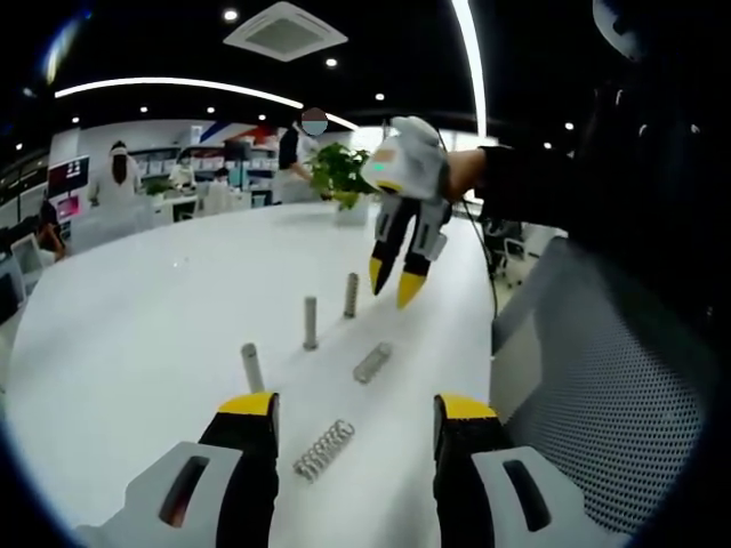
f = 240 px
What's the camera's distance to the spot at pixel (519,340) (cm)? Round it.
About 25cm
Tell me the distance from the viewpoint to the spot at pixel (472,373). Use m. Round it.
About 0.23m
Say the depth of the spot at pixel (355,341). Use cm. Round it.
About 27cm
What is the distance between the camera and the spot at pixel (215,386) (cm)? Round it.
About 17cm
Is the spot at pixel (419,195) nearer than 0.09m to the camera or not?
No
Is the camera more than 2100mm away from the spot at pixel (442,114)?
Yes
